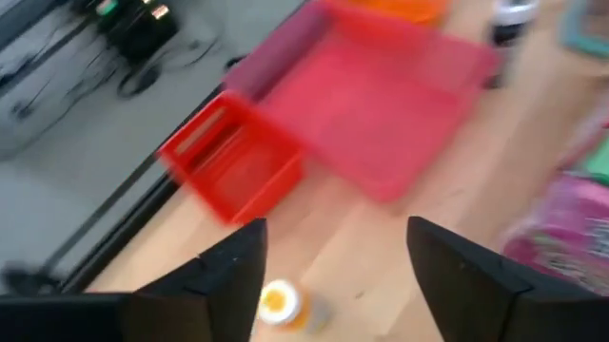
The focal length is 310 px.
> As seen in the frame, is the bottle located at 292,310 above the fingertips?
No
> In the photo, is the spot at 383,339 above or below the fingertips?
Below
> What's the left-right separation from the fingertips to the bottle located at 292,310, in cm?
Left by 2.0 centimetres
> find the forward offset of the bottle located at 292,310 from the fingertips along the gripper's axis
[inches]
2.7 inches
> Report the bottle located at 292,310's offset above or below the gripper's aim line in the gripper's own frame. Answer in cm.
Down by 10.4 centimetres
